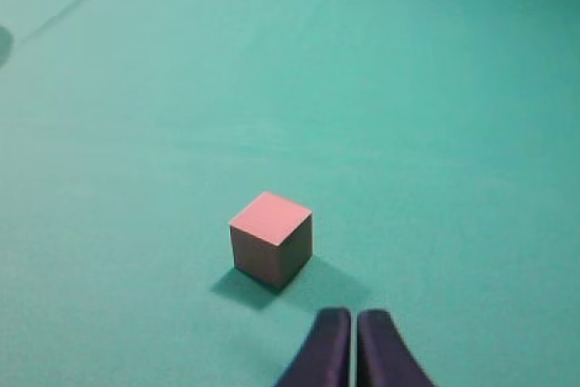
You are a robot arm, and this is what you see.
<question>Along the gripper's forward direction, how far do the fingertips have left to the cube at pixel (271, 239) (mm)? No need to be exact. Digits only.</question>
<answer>153</answer>
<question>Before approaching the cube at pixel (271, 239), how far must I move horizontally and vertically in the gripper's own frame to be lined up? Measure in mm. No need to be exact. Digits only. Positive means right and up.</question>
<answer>-34, -77</answer>
